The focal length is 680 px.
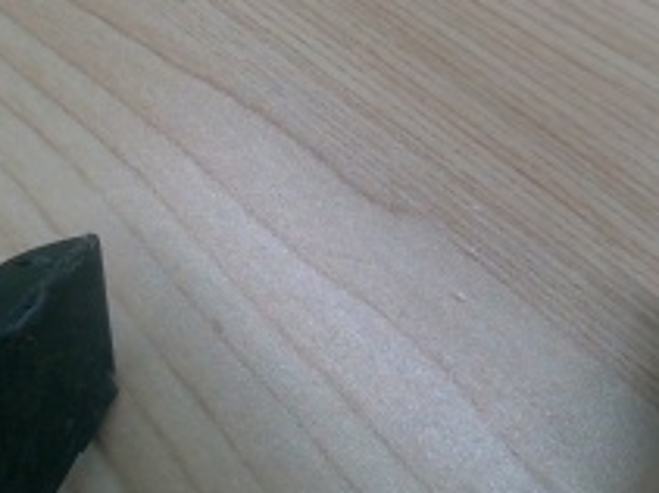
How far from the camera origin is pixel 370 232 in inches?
4.33

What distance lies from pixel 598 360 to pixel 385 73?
2.45 inches

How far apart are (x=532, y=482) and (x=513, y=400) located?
11mm

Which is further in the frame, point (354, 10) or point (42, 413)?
point (354, 10)

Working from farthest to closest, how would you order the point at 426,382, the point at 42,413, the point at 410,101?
the point at 410,101, the point at 426,382, the point at 42,413

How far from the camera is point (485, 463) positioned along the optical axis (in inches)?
3.70

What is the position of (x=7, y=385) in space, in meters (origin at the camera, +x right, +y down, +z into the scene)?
(-0.032, 0.014, 0.068)

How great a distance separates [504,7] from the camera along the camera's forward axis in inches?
5.17

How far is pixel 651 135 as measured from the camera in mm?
117

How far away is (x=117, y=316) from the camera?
10.5 centimetres

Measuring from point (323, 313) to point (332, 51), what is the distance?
52mm

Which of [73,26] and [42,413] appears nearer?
[42,413]

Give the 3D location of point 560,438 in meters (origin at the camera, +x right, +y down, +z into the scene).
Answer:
(0.033, 0.027, 0.095)

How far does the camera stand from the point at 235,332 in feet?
0.338

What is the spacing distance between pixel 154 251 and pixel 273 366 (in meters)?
0.027

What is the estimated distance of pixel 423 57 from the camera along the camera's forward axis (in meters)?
0.126

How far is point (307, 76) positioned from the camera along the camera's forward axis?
12.5cm

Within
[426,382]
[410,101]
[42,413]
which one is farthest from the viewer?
[410,101]

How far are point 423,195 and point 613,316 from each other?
0.116 feet

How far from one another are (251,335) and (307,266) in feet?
0.046

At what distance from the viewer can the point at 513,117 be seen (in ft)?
0.392

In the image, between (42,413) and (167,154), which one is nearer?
(42,413)

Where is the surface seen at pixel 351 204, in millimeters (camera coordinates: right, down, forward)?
(4, -7, 112)
